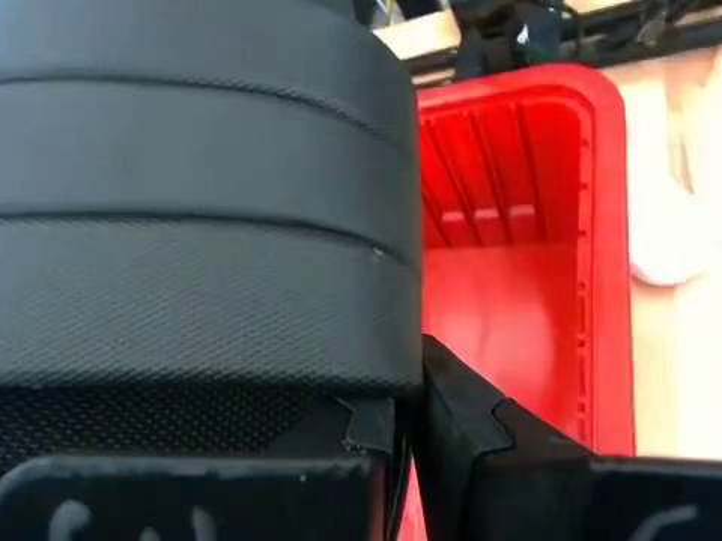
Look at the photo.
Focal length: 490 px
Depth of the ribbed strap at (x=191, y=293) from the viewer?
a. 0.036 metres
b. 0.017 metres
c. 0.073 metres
c. 0.073 metres
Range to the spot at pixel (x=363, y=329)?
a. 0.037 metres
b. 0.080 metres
b. 0.080 metres
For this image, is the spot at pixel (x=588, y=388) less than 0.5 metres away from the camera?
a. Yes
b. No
a. Yes
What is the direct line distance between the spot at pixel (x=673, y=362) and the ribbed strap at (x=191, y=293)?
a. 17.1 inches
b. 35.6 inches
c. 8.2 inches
a. 17.1 inches
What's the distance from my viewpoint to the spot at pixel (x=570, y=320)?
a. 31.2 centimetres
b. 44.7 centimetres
b. 44.7 centimetres
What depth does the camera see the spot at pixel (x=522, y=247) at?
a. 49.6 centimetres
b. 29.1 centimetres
a. 49.6 centimetres
